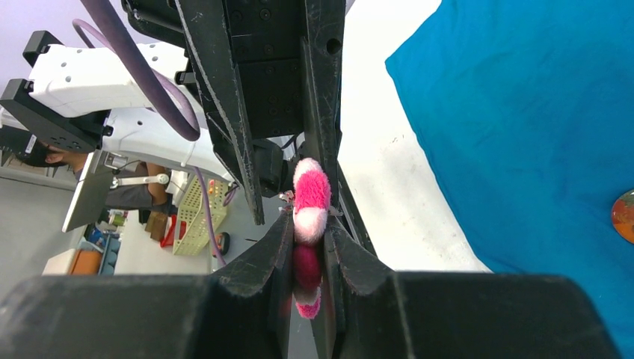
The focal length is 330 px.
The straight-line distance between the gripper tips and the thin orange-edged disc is 24.3 centimetres.
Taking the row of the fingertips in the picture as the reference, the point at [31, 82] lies above it.
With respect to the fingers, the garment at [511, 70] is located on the right.
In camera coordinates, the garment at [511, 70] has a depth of 33.8 centimetres.
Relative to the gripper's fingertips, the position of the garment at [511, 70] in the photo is higher.
